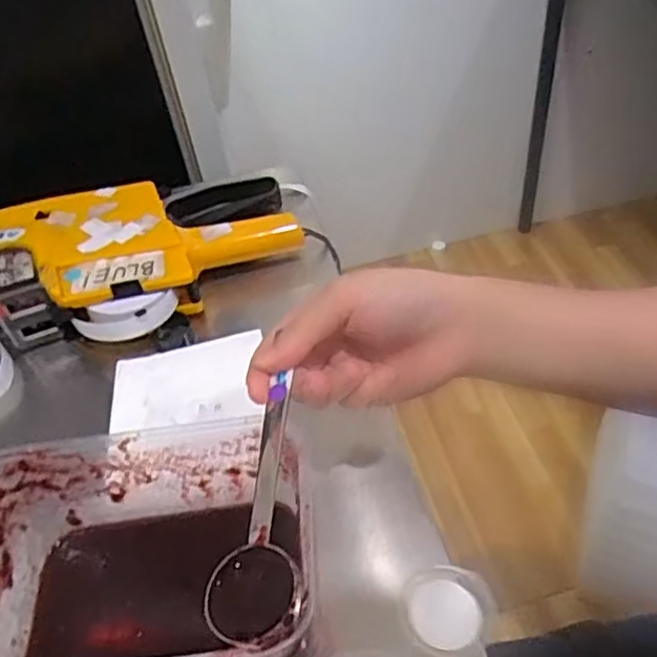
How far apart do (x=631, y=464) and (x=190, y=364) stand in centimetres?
55.2

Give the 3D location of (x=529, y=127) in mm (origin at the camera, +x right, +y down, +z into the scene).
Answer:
(429, -427, 1388)

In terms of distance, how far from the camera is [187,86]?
63.2 cm

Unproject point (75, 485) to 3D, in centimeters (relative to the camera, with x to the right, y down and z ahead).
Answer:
(-13.5, 8.4, 36.1)

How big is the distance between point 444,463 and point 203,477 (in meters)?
0.85

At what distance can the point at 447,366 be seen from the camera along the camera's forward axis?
1.119 feet

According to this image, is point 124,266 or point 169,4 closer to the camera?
point 124,266

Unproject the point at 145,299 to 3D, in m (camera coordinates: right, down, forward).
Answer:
(-0.127, -0.020, 0.469)

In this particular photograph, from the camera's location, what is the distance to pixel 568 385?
36.8 cm

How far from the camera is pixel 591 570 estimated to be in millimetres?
891

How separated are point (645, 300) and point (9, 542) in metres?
0.38

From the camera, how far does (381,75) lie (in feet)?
4.44

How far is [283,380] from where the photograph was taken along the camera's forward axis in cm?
33.0

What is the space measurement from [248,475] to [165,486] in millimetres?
45

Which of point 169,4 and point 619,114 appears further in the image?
point 619,114

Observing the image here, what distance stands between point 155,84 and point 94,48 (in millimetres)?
57

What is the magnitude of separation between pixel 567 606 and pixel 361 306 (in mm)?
864

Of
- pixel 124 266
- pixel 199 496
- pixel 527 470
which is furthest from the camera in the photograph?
pixel 527 470

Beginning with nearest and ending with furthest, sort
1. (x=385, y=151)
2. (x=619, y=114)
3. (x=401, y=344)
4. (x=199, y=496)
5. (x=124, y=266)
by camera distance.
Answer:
1. (x=401, y=344)
2. (x=199, y=496)
3. (x=124, y=266)
4. (x=619, y=114)
5. (x=385, y=151)

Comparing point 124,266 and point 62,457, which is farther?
point 124,266

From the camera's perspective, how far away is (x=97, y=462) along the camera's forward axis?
13.80 inches

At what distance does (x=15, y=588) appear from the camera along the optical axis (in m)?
0.34

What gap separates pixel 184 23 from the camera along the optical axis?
23.07 inches
